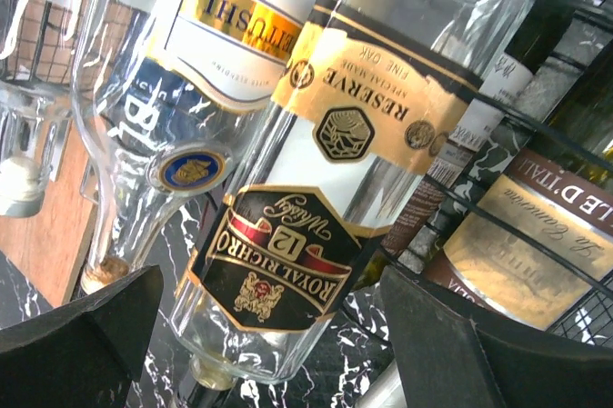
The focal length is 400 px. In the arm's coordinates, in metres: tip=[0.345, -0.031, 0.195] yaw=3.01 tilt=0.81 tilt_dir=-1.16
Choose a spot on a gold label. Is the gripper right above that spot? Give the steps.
Gold label: at (358, 85)
Spot straight below the gripper: (279, 267)
Gap right in the picture ≈ 0.030 m
Gap up in the picture ≈ 0.066 m
Picture right, in the arm's axes = (cos(yaw), sin(yaw)) = (cos(3.01), sin(3.01)) = (-0.991, 0.131)
Picture up, in the arm's axes = (-sin(yaw), cos(yaw)) = (-0.131, -0.991)
Move = gap right × picture right + gap up × picture up = 0.030 × (-0.991, 0.131) + 0.066 × (-0.131, -0.991) = (-0.038, -0.061) m
New position = tip + move = (0.345, -0.031) + (-0.038, -0.061) = (0.307, -0.092) m
Length of the move = √((-0.038)² + (-0.061)²) = 0.072 m
Lined up (within 0.02 m)? 0.072 ≥ 0.02, so no
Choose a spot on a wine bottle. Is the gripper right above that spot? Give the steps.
Wine bottle: at (581, 209)
Spot straight below the gripper: (279, 267)
Gap right in the picture ≈ 0.111 m
Gap up in the picture ≈ 0.019 m
Picture right, in the arm's axes = (cos(yaw), sin(yaw)) = (cos(3.01), sin(3.01)) = (-0.991, 0.131)
Picture up, in the arm's axes = (-sin(yaw), cos(yaw)) = (-0.131, -0.991)
Move = gap right × picture right + gap up × picture up = 0.111 × (-0.991, 0.131) + 0.019 × (-0.131, -0.991) = (-0.112, -0.004) m
New position = tip + move = (0.345, -0.031) + (-0.112, -0.004) = (0.233, -0.035) m
Length of the move = √((-0.112)² + (-0.004)²) = 0.112 m
Lined up (within 0.02 m)? 0.112 ≥ 0.02, so no
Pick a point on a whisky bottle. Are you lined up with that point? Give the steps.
Whisky bottle: at (361, 115)
Spot straight below the gripper: (279, 267)
Gap right in the picture ≈ 0.030 m
Gap up in the picture ≈ 0.056 m
Picture right, in the arm's axes = (cos(yaw), sin(yaw)) = (cos(3.01), sin(3.01)) = (-0.991, 0.131)
Picture up, in the arm's axes = (-sin(yaw), cos(yaw)) = (-0.131, -0.991)
Move = gap right × picture right + gap up × picture up = 0.030 × (-0.991, 0.131) + 0.056 × (-0.131, -0.991) = (-0.037, -0.052) m
New position = tip + move = (0.345, -0.031) + (-0.037, -0.052) = (0.308, -0.083) m
Length of the move = √((-0.037)² + (-0.052)²) = 0.064 m
Lined up (within 0.02 m)? 0.064 ≥ 0.02, so no
